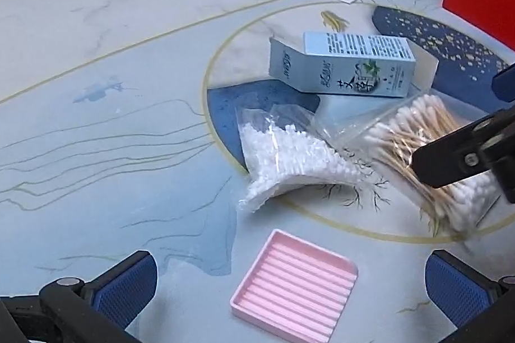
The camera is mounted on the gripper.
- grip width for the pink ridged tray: 0.04 m
